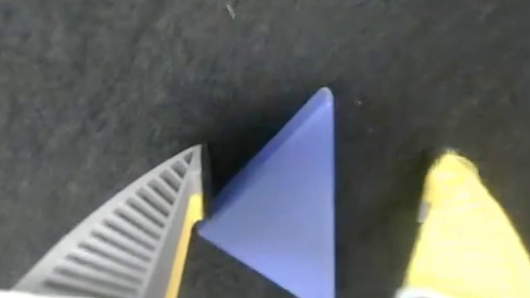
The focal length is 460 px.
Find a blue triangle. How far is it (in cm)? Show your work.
Position in the image: (288, 206)
Edge pixels: (213, 202), (334, 202)
Apparent span = 334 − 213 = 121 px
Real span ≈ 3.0 cm
Depth = focal length × real span / apparent span = 460 × 3.0 / 121 = 11.4 cm
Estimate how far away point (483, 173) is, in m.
0.122
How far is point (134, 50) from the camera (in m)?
0.107
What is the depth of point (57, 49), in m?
0.106
